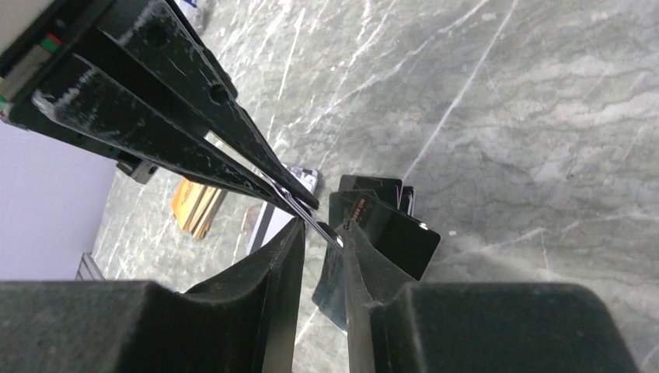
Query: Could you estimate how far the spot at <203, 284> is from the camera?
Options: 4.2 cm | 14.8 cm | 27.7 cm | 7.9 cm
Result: 7.9 cm
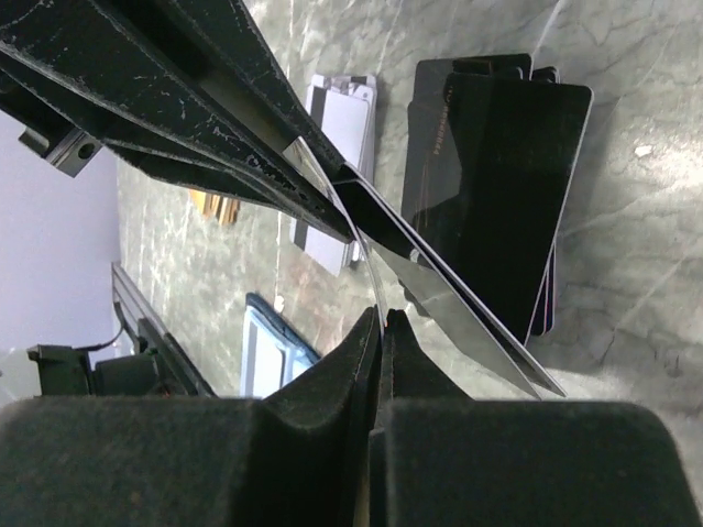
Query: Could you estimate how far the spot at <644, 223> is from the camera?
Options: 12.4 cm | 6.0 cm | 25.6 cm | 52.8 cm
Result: 12.4 cm
